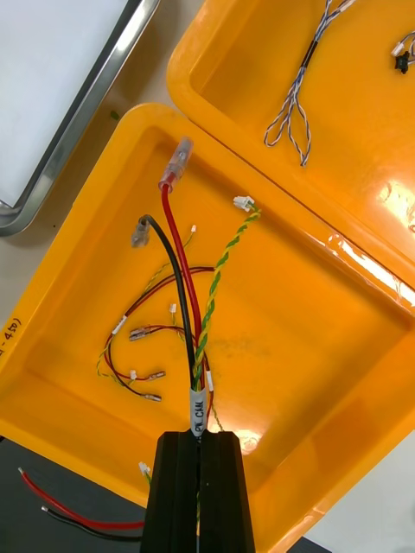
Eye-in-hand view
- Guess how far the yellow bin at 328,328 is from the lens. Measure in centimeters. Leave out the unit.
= 34.1
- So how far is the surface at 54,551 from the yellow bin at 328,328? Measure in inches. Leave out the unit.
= 17.3
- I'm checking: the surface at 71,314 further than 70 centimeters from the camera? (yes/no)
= No
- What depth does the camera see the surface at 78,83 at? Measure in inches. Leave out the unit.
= 10.8
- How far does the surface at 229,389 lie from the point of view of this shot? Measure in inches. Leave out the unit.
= 14.2
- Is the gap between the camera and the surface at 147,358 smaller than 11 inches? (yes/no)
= No
